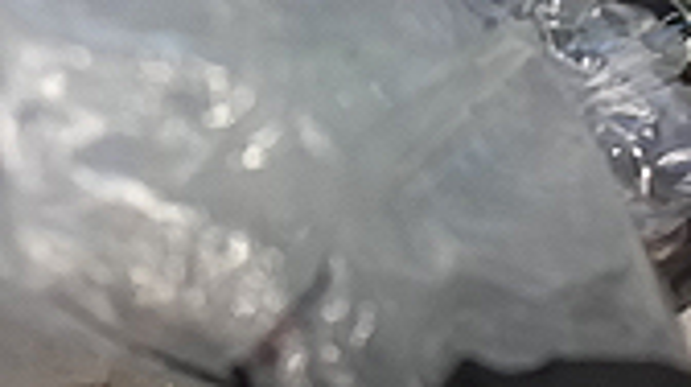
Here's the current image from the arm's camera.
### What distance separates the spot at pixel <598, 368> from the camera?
7.2 centimetres

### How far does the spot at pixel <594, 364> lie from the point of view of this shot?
7.3 centimetres

